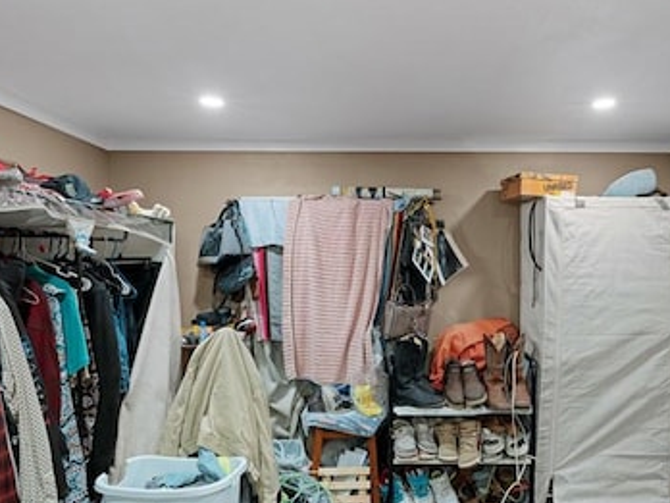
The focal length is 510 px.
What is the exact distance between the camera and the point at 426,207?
118 inches

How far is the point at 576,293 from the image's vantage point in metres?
2.58

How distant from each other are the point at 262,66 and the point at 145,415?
1.64 meters

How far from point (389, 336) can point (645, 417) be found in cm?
149

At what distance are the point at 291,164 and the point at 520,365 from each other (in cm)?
190

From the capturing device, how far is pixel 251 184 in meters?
3.41

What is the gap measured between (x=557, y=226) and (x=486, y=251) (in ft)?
2.02

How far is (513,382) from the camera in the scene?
105 inches

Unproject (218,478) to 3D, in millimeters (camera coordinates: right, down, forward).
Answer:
(-459, 941, 2161)

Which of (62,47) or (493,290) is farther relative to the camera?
(493,290)

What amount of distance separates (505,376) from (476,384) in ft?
0.60

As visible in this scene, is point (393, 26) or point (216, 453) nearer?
point (393, 26)

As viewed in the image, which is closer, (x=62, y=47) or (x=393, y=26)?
(x=393, y=26)

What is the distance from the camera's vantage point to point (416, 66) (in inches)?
79.3

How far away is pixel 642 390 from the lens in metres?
2.52

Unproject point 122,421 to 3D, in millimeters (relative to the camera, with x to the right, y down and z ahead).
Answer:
(-915, 757, 2402)

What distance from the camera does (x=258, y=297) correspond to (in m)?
3.14

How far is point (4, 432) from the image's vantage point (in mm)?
1675

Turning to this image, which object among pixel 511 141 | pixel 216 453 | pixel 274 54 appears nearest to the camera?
pixel 274 54

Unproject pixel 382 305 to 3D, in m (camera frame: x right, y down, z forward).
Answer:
(0.30, 0.32, 2.98)

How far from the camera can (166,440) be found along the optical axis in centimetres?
245

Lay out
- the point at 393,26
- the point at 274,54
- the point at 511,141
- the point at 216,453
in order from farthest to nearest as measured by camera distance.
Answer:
the point at 511,141
the point at 216,453
the point at 274,54
the point at 393,26

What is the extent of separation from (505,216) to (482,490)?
1.66 metres
